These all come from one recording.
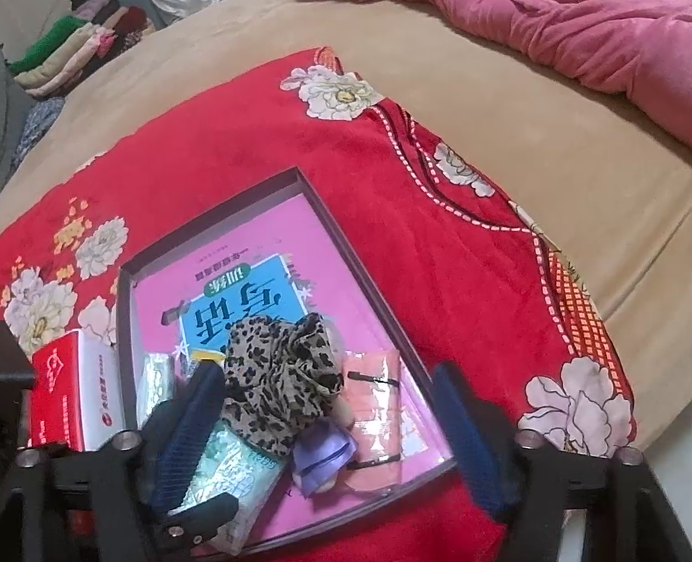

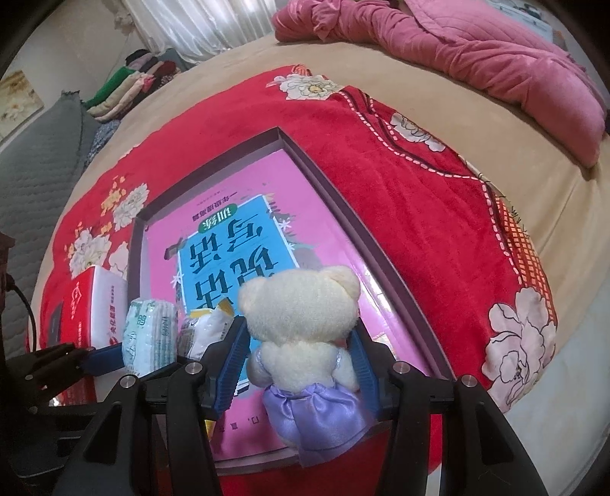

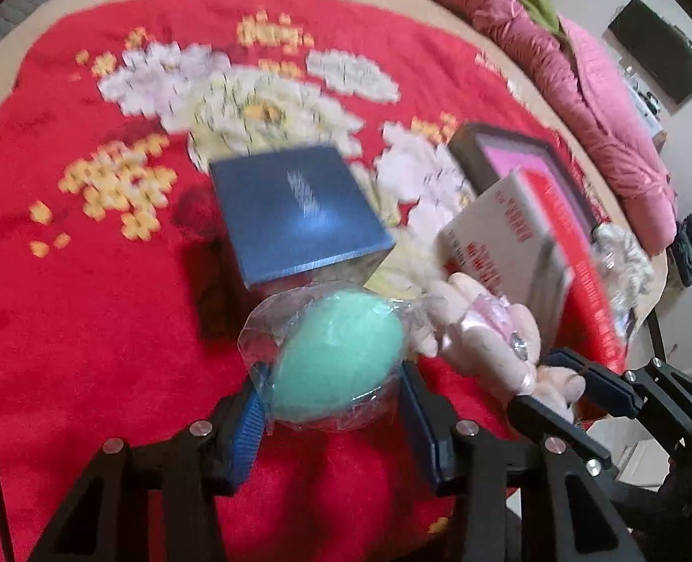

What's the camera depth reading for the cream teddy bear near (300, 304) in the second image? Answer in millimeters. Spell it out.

One hundred one millimetres

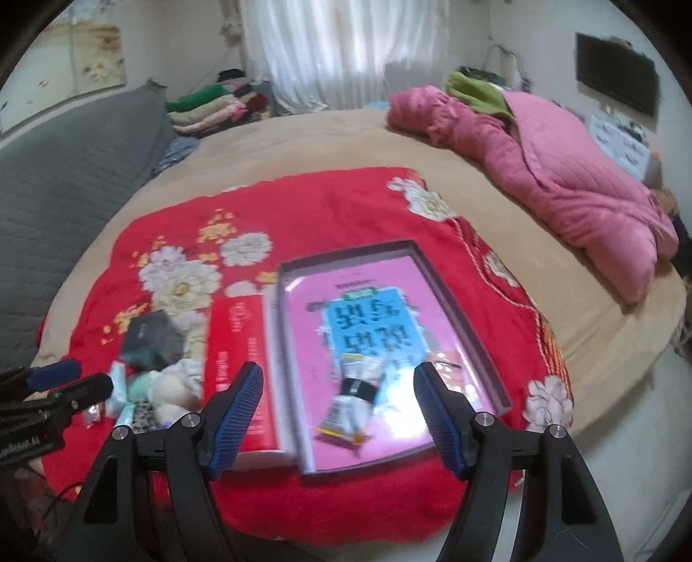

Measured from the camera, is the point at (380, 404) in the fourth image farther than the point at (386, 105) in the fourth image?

No

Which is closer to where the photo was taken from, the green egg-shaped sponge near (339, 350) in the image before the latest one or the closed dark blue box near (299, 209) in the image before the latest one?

The green egg-shaped sponge

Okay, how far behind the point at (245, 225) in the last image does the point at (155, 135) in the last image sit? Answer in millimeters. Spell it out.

Five hundred thirty-four millimetres

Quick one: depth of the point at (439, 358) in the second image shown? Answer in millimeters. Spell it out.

One hundred nine millimetres

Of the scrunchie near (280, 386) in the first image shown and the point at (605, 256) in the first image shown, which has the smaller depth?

The scrunchie near (280, 386) in the first image shown

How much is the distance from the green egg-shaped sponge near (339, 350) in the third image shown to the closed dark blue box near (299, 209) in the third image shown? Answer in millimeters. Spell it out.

Sixty-eight millimetres

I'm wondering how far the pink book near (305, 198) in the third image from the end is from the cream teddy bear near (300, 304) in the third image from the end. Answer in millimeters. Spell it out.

One hundred forty-two millimetres

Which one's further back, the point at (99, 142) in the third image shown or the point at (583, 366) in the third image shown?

The point at (99, 142) in the third image shown

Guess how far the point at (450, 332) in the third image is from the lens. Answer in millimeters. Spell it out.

One hundred twenty-two millimetres

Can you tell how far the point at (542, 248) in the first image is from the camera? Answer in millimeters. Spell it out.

Two hundred fifty-four millimetres

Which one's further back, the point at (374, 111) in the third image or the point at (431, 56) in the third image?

The point at (431, 56) in the third image

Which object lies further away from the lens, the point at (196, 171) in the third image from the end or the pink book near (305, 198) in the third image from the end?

The point at (196, 171) in the third image from the end

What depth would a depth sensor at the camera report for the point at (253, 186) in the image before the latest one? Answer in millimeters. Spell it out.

One hundred thirty-four millimetres

